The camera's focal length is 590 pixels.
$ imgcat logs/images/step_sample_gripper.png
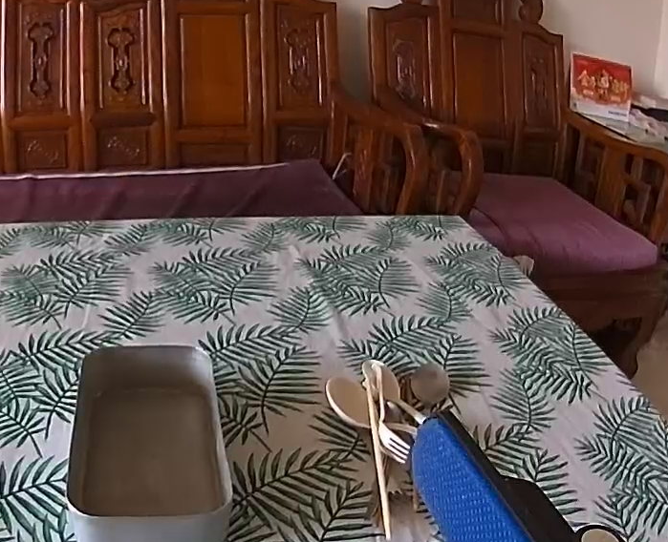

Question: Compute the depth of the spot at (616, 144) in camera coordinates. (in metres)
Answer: 1.55

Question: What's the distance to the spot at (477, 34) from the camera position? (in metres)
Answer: 1.65

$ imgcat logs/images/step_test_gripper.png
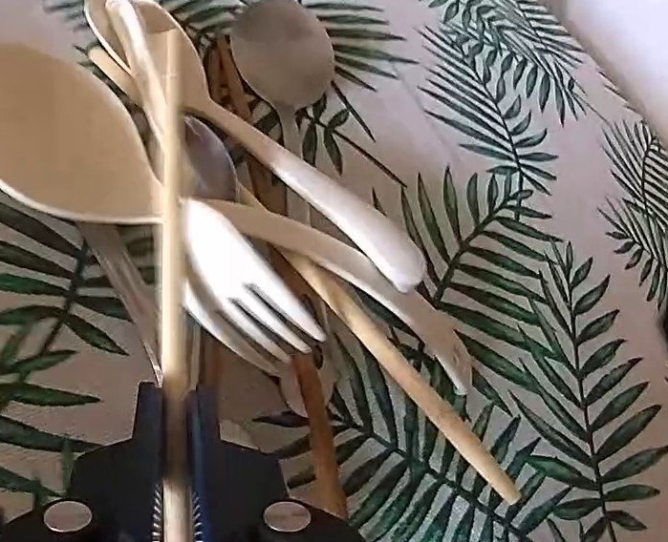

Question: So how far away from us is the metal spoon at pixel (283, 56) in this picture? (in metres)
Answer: 0.21

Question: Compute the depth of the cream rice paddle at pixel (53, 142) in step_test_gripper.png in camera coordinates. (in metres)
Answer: 0.13

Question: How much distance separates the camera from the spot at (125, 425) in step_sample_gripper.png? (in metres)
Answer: 0.50

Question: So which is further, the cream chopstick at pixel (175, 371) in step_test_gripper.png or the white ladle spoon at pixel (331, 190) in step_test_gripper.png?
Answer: white ladle spoon

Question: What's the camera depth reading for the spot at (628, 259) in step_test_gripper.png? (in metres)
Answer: 0.26

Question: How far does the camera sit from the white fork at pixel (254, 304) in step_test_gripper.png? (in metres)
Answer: 0.14

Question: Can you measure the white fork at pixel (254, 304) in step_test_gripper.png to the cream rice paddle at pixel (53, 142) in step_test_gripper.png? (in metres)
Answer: 0.07

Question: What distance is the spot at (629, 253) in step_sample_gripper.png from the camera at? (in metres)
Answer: 1.32

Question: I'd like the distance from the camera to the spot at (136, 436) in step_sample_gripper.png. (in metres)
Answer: 0.49

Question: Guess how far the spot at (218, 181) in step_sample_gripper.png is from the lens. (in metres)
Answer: 1.40

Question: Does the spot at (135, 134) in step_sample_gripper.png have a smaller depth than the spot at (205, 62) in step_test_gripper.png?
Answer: No

